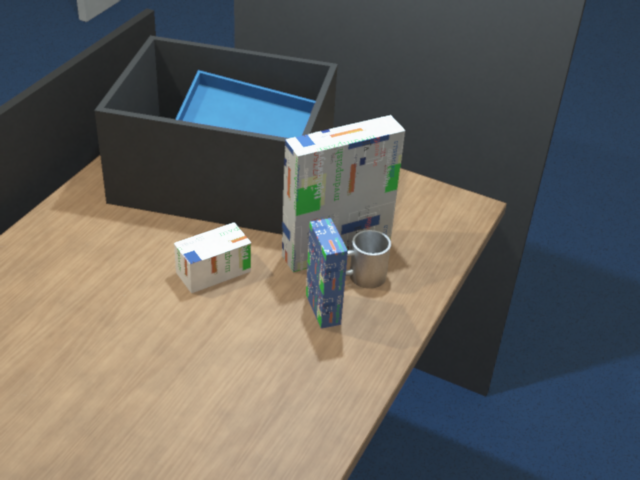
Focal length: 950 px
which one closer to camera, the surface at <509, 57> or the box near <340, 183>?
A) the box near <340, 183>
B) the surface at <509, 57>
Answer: A
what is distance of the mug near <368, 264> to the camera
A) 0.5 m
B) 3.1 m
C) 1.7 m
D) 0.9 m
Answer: C
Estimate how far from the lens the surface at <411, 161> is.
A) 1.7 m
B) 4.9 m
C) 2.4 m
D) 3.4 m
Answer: C
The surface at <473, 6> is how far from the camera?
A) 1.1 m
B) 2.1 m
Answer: B
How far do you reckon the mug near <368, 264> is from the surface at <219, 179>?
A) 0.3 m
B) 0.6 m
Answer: A
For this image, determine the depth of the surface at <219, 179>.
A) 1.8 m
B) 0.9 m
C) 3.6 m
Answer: A
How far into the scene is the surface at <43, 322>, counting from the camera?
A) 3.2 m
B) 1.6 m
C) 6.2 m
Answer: B
